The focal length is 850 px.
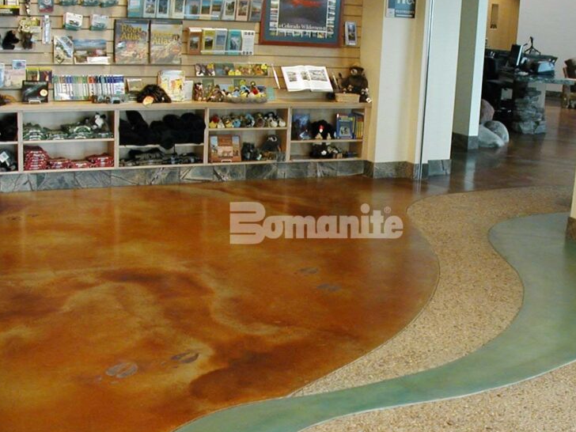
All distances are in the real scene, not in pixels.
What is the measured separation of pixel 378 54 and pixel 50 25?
11.5ft

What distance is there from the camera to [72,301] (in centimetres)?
553

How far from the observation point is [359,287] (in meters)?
6.04

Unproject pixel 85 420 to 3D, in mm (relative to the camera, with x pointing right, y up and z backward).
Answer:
(-950, -962, -4030)

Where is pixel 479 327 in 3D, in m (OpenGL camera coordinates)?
(1.20, -0.70, -5.29)

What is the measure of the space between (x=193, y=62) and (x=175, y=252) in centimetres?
307

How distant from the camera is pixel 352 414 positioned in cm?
411

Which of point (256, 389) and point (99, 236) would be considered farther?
point (99, 236)

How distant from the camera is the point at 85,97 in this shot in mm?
8488

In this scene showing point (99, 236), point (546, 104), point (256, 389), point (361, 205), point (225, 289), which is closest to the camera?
point (256, 389)

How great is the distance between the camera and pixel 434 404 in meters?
4.24

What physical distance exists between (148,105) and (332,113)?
2.32 metres

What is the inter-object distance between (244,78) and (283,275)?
3711 mm

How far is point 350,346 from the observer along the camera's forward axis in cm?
499

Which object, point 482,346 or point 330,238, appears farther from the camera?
point 330,238

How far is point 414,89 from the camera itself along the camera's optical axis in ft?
31.7

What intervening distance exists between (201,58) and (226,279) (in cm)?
375

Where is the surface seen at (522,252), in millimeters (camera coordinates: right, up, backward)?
(1920, -301, -6910)

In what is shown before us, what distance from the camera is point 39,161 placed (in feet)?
27.2

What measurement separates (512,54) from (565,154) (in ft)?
14.0

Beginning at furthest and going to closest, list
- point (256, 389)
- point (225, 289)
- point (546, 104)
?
point (546, 104), point (225, 289), point (256, 389)

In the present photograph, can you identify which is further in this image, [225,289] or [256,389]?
[225,289]

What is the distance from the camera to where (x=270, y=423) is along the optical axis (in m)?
4.03
